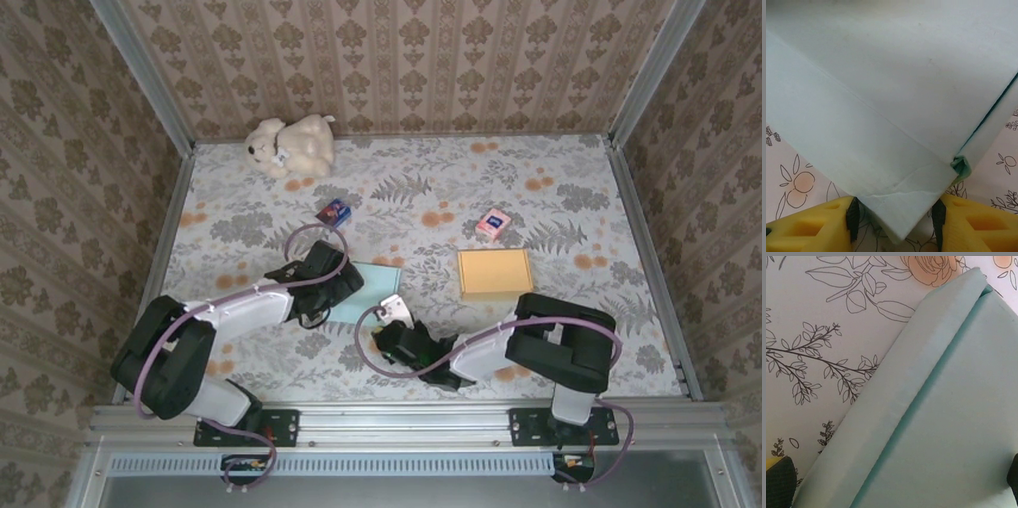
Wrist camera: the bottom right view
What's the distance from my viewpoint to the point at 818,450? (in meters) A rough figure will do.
Depth: 0.11 m.

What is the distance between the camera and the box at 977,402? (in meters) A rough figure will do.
Close to 0.08 m.

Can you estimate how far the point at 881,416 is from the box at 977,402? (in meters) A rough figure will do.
Just about 0.03 m.

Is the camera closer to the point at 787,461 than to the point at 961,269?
yes

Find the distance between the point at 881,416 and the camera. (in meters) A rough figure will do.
0.07 m.

